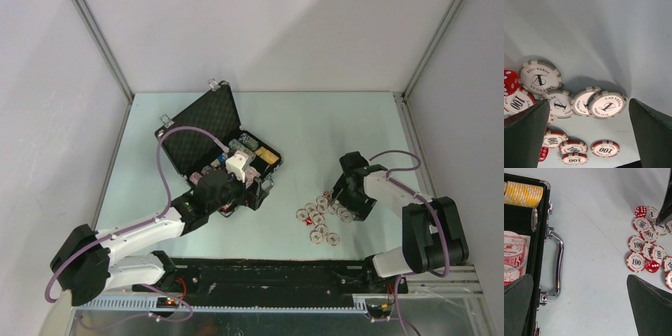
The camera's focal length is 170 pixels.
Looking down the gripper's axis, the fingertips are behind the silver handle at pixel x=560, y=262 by 92 millimeters.
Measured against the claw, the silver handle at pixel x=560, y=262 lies left.
